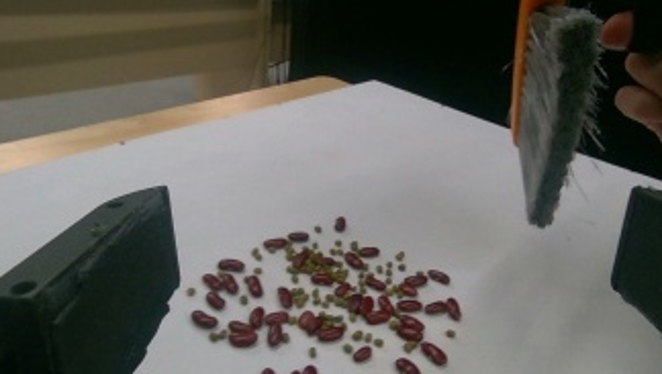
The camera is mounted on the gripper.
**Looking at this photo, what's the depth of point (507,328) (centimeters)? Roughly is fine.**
27

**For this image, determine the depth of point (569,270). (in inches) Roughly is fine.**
13

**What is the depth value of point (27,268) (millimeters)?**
62

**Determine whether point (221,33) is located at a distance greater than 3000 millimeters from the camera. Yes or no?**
no

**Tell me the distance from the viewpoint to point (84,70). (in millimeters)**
1427

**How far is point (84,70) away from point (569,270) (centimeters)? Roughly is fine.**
152

